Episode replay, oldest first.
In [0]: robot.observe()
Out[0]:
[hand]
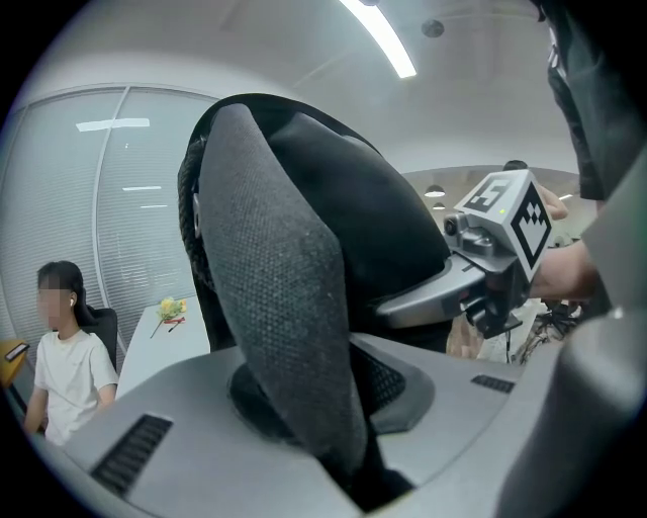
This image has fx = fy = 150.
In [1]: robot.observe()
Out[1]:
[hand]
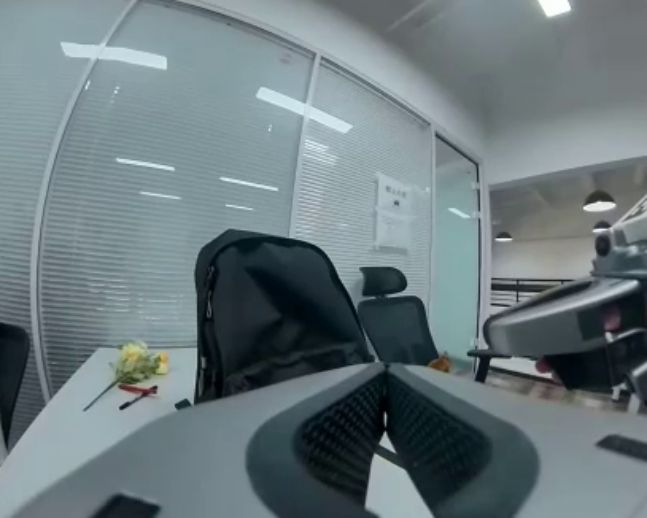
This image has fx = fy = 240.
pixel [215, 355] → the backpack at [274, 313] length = 11 centimeters.
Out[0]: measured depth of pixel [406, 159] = 209 centimeters.
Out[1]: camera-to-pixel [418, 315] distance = 135 centimeters.
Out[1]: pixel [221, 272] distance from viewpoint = 36 centimeters.
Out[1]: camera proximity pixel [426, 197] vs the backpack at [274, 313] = The backpack at [274, 313].
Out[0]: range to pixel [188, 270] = 87 centimeters.
